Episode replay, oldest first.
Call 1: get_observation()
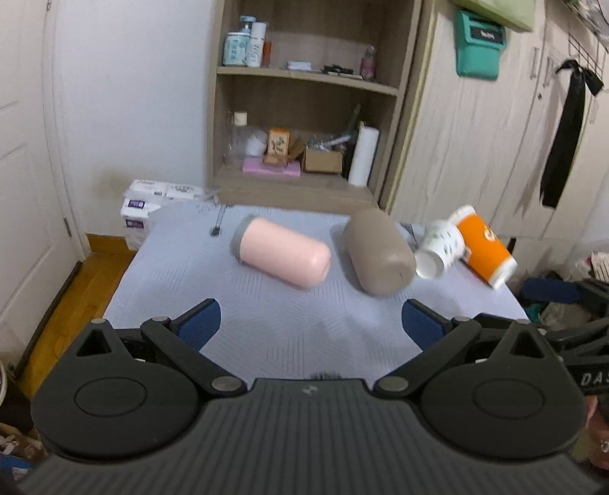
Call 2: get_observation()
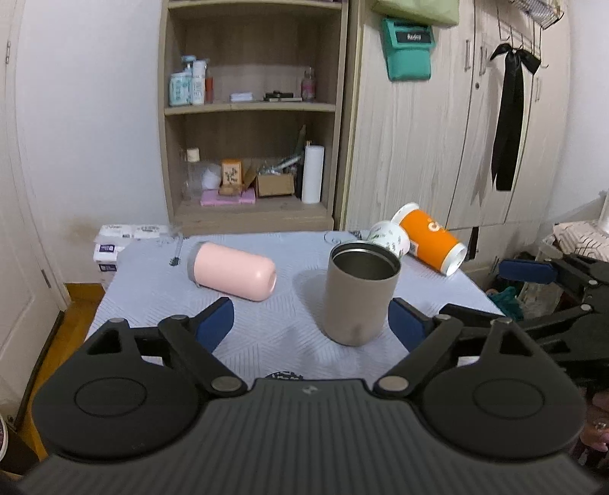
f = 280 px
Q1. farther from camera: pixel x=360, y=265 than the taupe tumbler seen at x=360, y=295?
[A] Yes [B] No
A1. [A] Yes

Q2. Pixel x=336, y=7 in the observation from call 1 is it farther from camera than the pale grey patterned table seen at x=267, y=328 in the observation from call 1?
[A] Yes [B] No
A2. [A] Yes

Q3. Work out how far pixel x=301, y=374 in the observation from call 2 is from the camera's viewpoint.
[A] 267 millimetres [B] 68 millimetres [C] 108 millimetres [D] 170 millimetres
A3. [A] 267 millimetres

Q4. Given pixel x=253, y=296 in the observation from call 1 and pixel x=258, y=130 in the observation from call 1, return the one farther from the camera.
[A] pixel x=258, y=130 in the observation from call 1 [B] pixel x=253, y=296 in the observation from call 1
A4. [A] pixel x=258, y=130 in the observation from call 1

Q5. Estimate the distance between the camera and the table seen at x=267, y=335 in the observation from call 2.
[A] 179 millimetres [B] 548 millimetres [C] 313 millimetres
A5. [C] 313 millimetres

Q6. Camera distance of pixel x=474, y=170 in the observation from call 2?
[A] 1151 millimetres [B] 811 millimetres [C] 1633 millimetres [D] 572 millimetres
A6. [B] 811 millimetres

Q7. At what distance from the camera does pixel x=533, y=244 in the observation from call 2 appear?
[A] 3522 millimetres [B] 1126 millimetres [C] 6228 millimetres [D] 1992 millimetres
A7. [B] 1126 millimetres

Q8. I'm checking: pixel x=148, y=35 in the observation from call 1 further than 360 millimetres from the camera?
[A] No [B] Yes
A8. [B] Yes

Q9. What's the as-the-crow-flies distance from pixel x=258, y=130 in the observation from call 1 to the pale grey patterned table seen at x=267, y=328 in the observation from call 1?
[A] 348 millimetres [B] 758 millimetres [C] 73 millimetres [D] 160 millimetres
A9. [B] 758 millimetres

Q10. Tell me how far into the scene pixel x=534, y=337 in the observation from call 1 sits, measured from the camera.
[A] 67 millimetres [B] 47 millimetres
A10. [A] 67 millimetres

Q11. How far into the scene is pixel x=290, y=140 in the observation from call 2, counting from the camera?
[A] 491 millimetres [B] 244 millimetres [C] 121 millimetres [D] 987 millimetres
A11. [D] 987 millimetres

